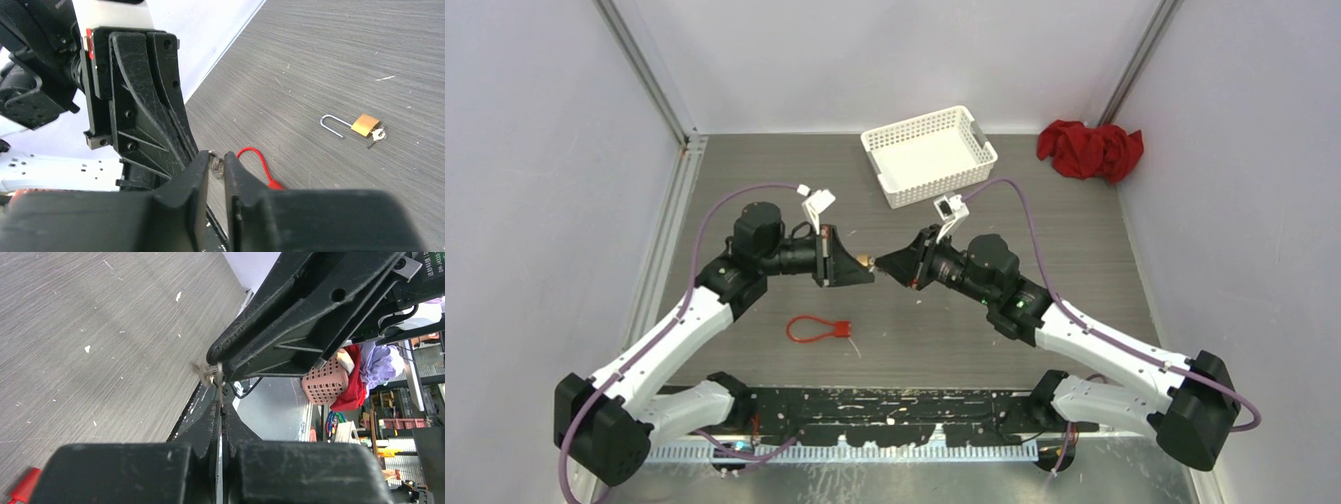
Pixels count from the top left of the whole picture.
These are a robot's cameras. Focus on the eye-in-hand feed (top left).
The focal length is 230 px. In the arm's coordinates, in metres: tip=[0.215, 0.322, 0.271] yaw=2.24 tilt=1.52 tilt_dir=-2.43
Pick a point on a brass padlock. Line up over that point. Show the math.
Brass padlock: pixel (365, 125)
Spot straight below the gripper: (332, 227)
Error right in the image: about 0.087 m
Error up in the image: about 0.123 m
Image right, in the arm's axes = (cos(yaw), sin(yaw)) = (cos(2.24), sin(2.24)) = (-0.620, 0.784)
Image up, in the arm's axes = (-sin(yaw), cos(yaw)) = (-0.784, -0.620)
Move = error right * image right + error up * image up = 0.087 * (-0.620, 0.784) + 0.123 * (-0.784, -0.620) = (-0.150, -0.008) m
New position = tip + move = (0.215, 0.322) + (-0.150, -0.008) = (0.065, 0.314) m
Length of the move = sqrt((-0.150)^2 + (-0.008)^2) = 0.150 m
Lined up already (within 0.02 m)? 0.150 >= 0.02, so no
